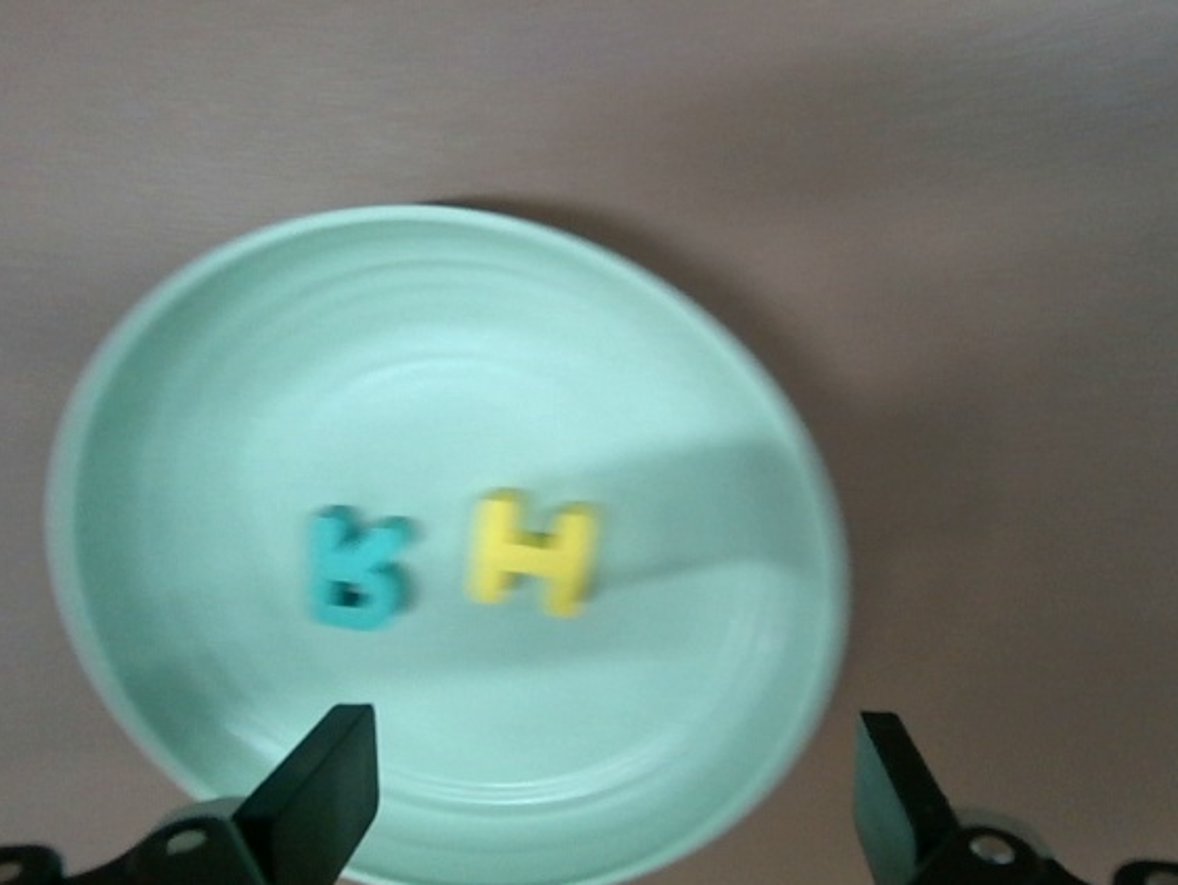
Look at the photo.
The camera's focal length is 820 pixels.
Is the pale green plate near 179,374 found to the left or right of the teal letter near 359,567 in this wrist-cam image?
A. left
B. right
A. left

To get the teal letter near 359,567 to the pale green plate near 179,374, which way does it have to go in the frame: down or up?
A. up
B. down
A. up

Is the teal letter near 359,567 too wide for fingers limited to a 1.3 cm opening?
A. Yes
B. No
A. Yes

